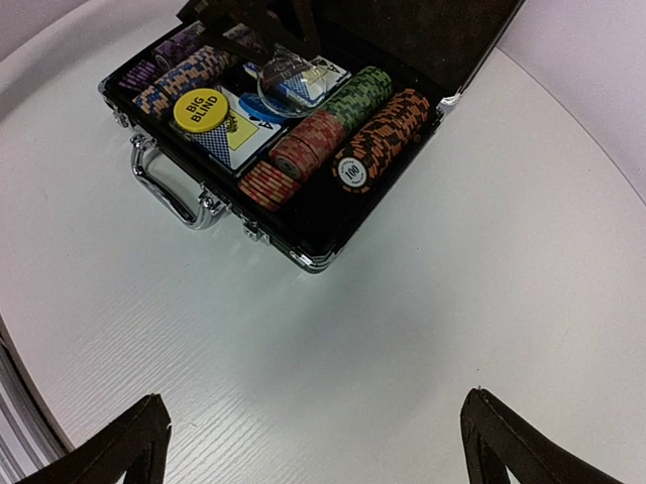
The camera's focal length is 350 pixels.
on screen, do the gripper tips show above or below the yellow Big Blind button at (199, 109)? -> below
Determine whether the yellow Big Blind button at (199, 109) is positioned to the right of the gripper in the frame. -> no
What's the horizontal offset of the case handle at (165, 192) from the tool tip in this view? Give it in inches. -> left: 5.1 in
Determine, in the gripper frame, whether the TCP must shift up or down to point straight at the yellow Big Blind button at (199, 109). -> up
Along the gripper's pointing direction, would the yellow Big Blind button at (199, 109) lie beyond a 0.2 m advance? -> yes
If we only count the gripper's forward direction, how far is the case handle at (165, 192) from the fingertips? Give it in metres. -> 0.215 m
